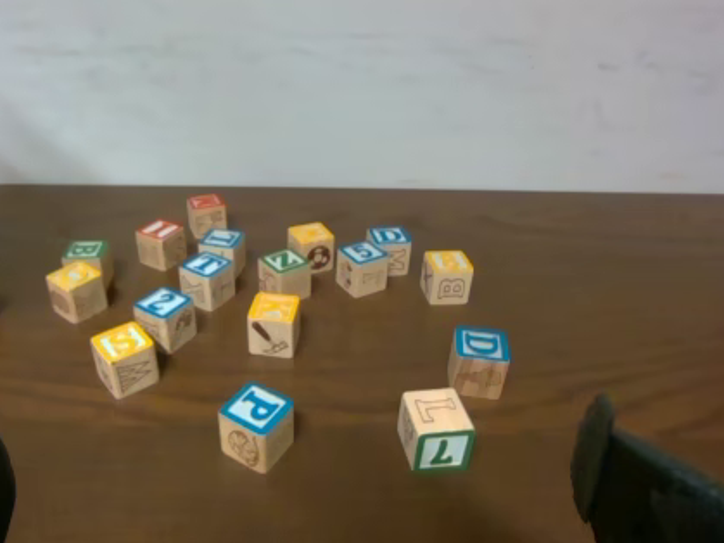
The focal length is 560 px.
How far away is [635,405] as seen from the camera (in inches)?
14.07

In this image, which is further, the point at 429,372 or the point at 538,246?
the point at 538,246

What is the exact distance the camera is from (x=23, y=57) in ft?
1.70

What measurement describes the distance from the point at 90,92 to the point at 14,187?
0.468ft

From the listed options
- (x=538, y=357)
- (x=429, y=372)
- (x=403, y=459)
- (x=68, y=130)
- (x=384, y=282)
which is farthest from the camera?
(x=68, y=130)

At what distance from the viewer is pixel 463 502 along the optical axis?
285 mm

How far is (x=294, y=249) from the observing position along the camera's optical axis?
0.45m

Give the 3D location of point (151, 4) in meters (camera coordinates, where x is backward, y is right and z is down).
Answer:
(-0.508, -0.198, -0.252)

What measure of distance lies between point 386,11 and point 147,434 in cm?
43.1

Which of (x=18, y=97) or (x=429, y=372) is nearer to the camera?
(x=429, y=372)

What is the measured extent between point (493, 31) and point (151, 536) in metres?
0.51

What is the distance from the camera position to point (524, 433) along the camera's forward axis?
12.94 inches

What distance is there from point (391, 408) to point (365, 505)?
7.1 cm

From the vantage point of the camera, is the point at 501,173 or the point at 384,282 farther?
the point at 501,173

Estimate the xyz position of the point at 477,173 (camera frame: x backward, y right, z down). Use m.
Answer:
(-0.627, 0.122, -0.105)

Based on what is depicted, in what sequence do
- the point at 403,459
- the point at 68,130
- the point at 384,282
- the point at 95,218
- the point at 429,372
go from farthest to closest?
the point at 68,130, the point at 95,218, the point at 384,282, the point at 429,372, the point at 403,459

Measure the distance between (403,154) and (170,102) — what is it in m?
0.25

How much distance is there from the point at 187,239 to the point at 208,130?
0.14m

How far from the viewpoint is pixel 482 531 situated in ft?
0.89

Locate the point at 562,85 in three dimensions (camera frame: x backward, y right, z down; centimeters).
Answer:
(-58.5, 19.5, -18.3)

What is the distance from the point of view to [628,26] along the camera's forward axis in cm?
56.3

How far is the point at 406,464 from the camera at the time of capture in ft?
0.99

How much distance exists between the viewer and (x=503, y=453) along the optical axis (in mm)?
314
